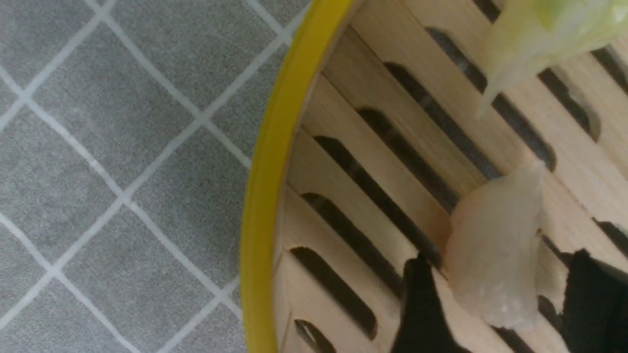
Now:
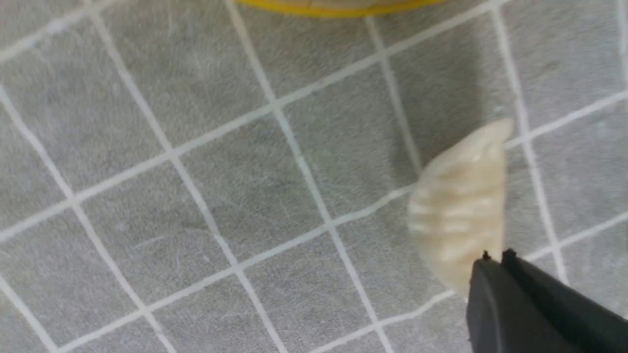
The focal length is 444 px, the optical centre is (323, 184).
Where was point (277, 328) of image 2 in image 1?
out of view
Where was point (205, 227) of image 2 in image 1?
out of view
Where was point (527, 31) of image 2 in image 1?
out of view
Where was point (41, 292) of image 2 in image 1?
out of view
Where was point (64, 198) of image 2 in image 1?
out of view
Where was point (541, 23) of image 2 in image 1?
out of view
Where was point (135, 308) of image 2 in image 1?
out of view
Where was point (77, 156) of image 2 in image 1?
out of view
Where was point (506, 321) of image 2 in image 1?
on the gripper
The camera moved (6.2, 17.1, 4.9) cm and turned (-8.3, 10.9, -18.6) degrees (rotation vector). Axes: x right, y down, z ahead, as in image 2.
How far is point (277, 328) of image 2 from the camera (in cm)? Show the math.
In image 1: out of view, so can't triangulate
Estimated depth ≈ 17.9 cm
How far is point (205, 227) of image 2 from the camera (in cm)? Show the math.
In image 1: out of view, so can't triangulate
Estimated depth ≈ 16.4 cm
